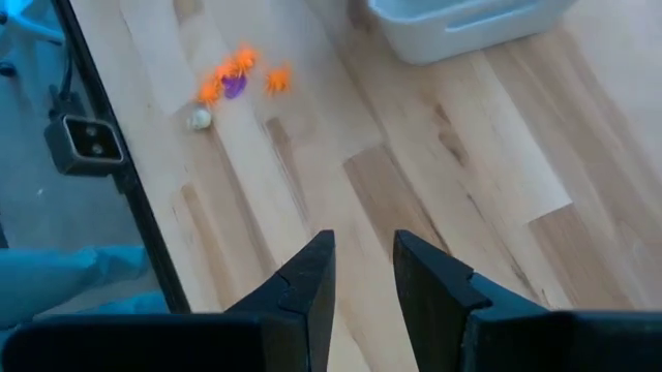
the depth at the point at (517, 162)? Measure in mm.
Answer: 239 mm
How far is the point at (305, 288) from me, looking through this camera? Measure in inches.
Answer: 2.6 in
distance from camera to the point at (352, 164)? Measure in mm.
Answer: 269 mm
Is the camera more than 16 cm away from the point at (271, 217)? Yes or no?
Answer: yes
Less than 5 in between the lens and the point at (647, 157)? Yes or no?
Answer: no
